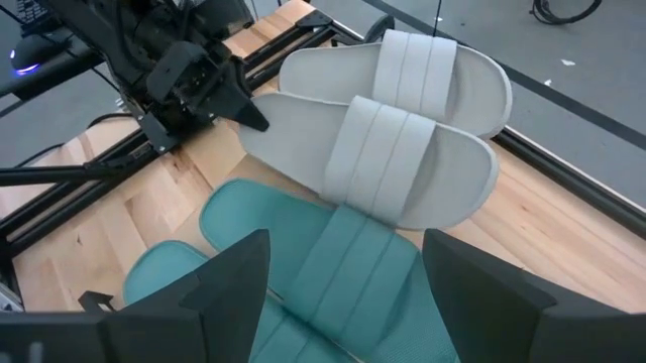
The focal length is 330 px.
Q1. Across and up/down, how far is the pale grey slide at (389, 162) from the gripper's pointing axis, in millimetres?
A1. Aligning the claw with the pale grey slide at (389, 162) in the gripper's own frame takes 47 millimetres right and 26 millimetres down.

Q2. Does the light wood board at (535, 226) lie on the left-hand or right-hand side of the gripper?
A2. Looks like right.

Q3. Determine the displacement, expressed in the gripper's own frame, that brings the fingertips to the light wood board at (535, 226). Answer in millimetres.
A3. Move the gripper 285 millimetres right, 157 millimetres down and 302 millimetres forward.

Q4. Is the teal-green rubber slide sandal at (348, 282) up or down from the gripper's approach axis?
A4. Shift down.

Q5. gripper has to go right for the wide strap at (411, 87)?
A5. yep

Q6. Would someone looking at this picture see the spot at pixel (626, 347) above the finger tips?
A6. Nope.

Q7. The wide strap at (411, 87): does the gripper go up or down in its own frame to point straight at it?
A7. To aim directly at the wide strap at (411, 87), the end effector must shift, in its own frame, up.

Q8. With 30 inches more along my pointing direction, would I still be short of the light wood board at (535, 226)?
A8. nope

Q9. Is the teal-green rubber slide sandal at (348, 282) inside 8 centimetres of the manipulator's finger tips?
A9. nope

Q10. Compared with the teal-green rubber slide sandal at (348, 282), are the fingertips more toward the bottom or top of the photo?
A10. The fingertips are nearer the top of the photo than the teal-green rubber slide sandal at (348, 282).

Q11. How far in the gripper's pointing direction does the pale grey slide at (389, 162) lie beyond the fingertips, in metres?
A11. 0.171 metres.

